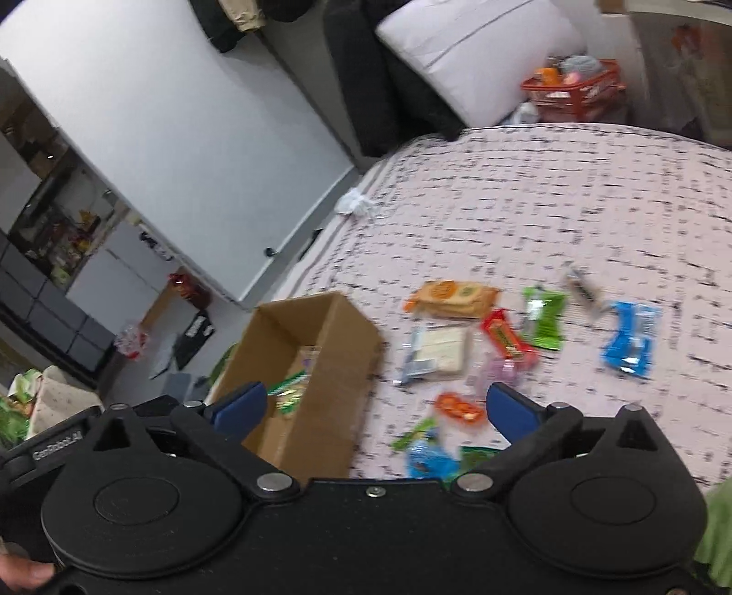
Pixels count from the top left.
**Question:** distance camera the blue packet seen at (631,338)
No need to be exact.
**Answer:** 22 cm.

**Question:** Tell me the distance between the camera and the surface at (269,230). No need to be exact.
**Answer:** 152 cm.

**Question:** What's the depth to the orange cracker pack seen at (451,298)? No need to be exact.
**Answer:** 36 cm.

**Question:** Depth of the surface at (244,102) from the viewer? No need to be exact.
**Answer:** 125 cm.

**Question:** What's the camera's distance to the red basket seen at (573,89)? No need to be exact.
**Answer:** 39 cm.

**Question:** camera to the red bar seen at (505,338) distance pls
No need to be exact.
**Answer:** 30 cm.

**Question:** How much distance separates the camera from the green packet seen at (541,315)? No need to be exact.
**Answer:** 28 cm.

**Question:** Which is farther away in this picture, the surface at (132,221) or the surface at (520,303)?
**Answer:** The surface at (132,221).

